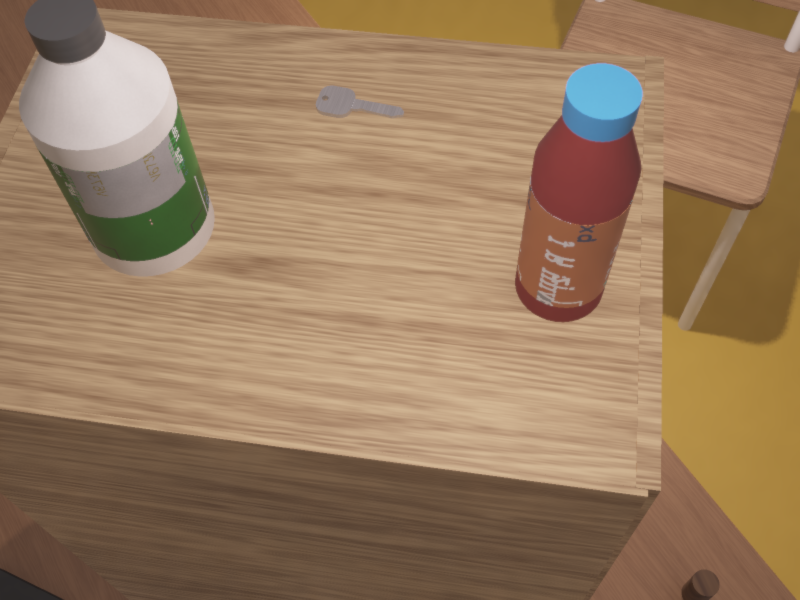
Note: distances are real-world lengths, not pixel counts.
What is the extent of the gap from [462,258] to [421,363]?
0.067m

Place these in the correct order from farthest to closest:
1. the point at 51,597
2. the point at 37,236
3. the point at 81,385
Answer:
the point at 51,597
the point at 37,236
the point at 81,385

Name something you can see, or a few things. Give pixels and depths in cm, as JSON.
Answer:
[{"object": "bottle", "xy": [114, 141], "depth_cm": 40.8}]

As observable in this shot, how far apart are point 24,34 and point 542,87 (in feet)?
3.599

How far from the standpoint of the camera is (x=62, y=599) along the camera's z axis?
95.0 centimetres

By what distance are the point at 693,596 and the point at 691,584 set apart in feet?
0.052

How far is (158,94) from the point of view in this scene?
41.8 centimetres

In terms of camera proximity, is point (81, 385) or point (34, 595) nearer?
point (81, 385)

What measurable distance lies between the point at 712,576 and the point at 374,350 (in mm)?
599

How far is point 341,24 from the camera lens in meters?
2.474

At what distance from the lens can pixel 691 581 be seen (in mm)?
912

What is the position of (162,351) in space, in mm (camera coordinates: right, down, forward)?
(-122, 27, 473)

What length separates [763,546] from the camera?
1728 mm

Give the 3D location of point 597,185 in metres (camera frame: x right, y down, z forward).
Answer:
(0.082, -0.048, 0.383)

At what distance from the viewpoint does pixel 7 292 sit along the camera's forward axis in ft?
1.621

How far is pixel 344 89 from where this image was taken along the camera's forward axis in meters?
0.559

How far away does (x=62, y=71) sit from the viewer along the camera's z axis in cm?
39.4

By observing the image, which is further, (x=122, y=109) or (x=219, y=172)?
(x=219, y=172)
